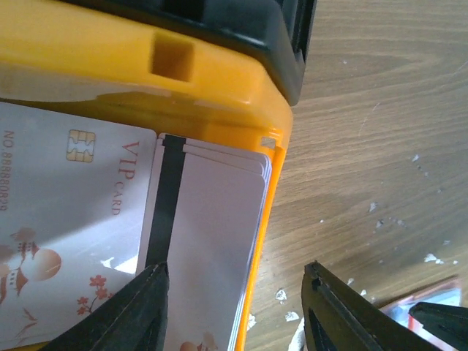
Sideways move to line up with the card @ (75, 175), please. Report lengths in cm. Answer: About 5.9 centimetres left.
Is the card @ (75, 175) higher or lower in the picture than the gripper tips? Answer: The card @ (75, 175) is higher in the picture.
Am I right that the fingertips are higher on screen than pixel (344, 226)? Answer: No.
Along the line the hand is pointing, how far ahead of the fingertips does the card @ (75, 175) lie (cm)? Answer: Looks like 2.5 centimetres.
